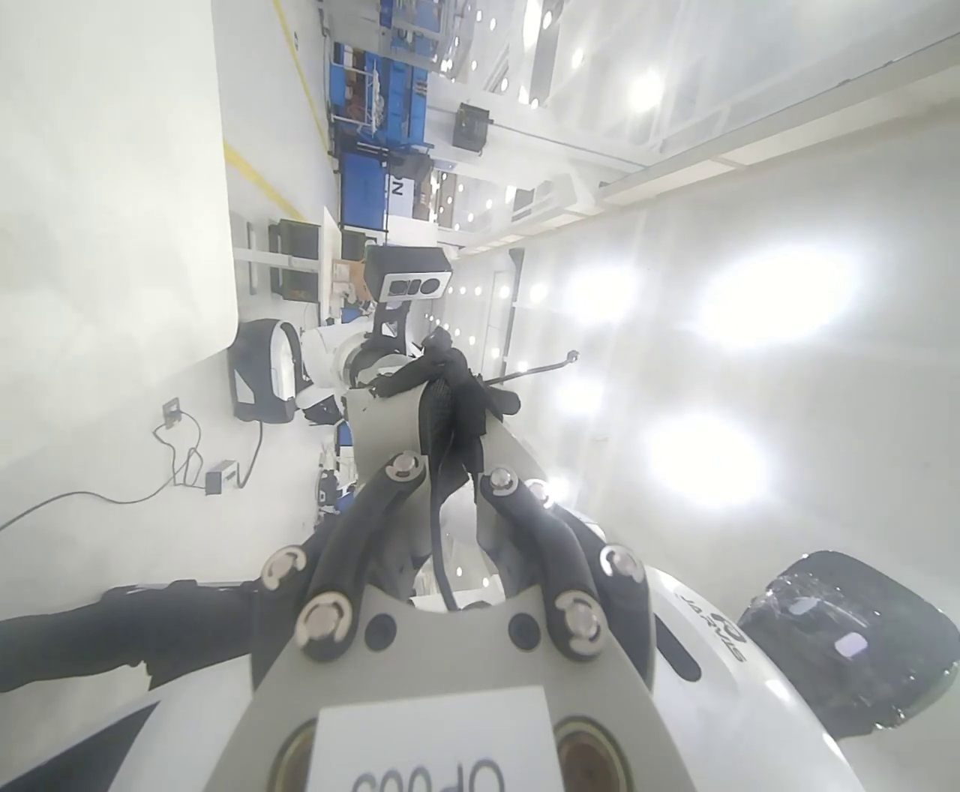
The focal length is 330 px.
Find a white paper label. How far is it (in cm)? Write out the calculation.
Pixel: (491, 741)
Edge pixels: (316, 739), (553, 739)
Apparent size = 553 - 316 = 237 px
Actual size: about 3.5 cm
Depth = focal length * actual size / apparent size = 330 * 3.5 / 237 = 4.9 cm
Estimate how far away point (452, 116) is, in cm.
503.3
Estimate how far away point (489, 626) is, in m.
0.06
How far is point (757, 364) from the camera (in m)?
3.72
